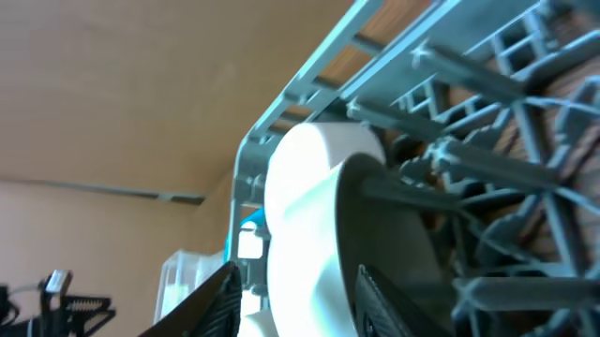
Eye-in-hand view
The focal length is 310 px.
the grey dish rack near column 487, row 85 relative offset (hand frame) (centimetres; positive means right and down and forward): [+9.7, -4.5, +8.7]
